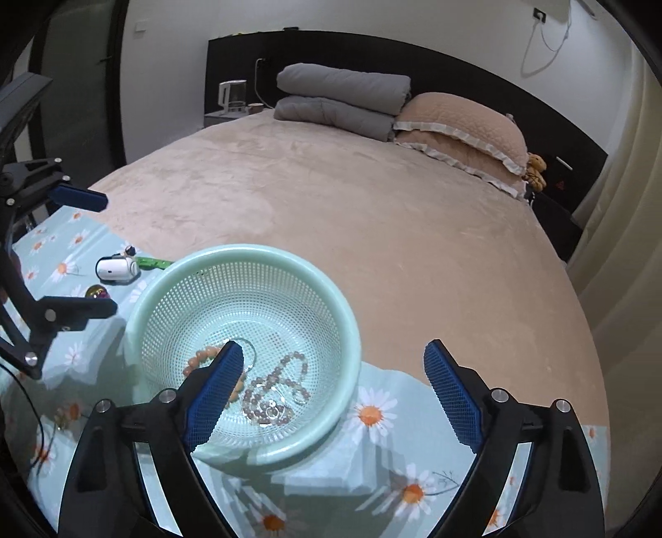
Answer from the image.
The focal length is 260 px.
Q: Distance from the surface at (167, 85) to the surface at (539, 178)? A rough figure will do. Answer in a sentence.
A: The distance is about 2571 mm.
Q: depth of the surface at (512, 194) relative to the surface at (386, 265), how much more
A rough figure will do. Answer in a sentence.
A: I'd say 481 mm.
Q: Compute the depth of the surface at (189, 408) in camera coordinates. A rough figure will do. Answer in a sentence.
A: The surface at (189, 408) sits about 64 mm away.
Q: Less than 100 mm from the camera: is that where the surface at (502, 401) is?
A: Yes
